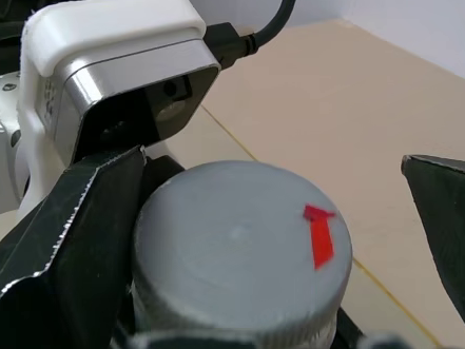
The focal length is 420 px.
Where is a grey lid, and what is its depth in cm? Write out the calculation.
Location: (223, 257)
Endpoints: (134, 237), (351, 262)
Size in pixels = √((351 - 134)² + (262 - 237)²) = 218 px
Real size ≈ 4.3 cm
Depth = focal length × real size / size in pixels = 420 × 4.3 / 218 = 8.3 cm
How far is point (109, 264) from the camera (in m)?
0.074
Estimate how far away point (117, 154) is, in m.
0.091
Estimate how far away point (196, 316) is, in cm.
6.9
